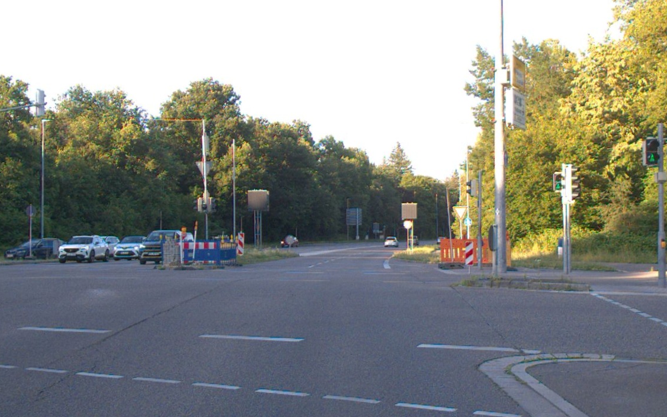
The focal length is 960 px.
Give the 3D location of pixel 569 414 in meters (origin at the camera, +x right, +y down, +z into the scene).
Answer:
(1.91, 1.59, 7.70)

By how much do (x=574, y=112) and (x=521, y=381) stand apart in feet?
194

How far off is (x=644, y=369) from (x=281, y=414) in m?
4.28

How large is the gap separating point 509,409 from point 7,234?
236 ft

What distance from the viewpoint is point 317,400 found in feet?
27.2

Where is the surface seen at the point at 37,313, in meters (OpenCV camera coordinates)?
(-5.09, 1.72, 16.53)

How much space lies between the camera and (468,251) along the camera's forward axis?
32044 mm

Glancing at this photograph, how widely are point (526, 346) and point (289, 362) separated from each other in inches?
119

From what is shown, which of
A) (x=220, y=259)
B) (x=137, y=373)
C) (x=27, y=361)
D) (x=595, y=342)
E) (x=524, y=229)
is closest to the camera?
(x=137, y=373)

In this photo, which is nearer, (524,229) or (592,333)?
(592,333)

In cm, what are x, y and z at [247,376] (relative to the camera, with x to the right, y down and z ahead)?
(-85, 159, 953)

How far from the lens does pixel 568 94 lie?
78.1m

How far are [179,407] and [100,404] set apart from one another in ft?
2.34

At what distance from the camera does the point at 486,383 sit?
8988mm

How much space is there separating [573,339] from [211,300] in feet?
28.7

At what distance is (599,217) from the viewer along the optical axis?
61541 mm

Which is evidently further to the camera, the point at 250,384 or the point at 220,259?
the point at 220,259

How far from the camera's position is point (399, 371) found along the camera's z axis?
9.78 m

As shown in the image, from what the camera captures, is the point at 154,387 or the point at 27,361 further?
the point at 27,361

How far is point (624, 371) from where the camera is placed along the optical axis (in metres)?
9.68

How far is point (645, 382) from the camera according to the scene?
903 centimetres

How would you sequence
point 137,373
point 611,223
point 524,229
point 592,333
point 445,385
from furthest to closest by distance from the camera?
1. point 524,229
2. point 611,223
3. point 592,333
4. point 137,373
5. point 445,385

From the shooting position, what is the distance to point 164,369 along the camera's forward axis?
1007 centimetres
